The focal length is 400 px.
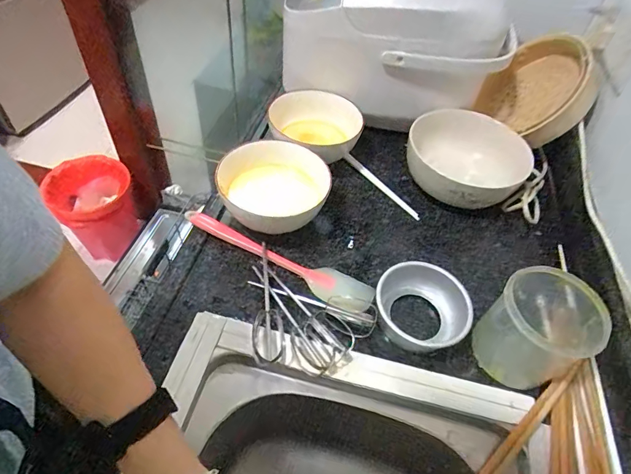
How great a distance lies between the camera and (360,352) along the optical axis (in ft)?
1.550

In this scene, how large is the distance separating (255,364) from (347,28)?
499 mm

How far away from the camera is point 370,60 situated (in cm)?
65.2

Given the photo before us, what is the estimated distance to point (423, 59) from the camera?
23.83 inches

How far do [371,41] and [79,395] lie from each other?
1.864 ft

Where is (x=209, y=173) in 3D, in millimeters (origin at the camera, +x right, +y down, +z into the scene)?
(-354, -213, 1354)

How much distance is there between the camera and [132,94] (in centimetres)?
120.3

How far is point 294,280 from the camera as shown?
525 millimetres

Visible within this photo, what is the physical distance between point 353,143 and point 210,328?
0.361 m

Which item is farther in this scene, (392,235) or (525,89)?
(525,89)

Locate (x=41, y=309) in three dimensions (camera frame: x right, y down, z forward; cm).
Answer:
(-20.2, 5.4, 29.9)

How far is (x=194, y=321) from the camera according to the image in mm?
471

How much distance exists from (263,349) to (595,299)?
349 mm

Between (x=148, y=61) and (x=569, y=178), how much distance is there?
1.266 metres

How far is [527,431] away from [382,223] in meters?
0.322

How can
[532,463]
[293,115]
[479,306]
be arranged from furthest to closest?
[293,115]
[479,306]
[532,463]

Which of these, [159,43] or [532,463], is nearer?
[532,463]

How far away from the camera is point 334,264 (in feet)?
1.837

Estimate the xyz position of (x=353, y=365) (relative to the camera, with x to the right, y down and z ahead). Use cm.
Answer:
(4.4, 14.6, 46.0)

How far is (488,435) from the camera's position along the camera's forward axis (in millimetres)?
432

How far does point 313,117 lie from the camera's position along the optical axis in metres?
0.694

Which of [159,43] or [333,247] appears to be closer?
[333,247]

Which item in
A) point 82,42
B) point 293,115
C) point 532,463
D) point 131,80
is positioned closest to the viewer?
point 532,463
